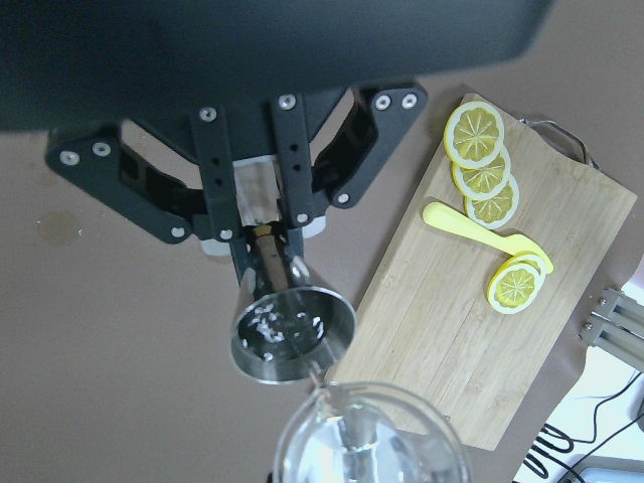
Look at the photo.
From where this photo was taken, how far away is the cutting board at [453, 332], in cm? 47.7 cm
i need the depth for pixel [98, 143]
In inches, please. 5.8 in
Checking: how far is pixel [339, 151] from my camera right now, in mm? 195 mm
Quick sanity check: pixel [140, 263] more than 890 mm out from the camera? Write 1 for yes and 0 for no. 0
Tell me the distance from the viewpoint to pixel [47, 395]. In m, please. 0.392 m
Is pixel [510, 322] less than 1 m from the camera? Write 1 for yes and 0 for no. 1
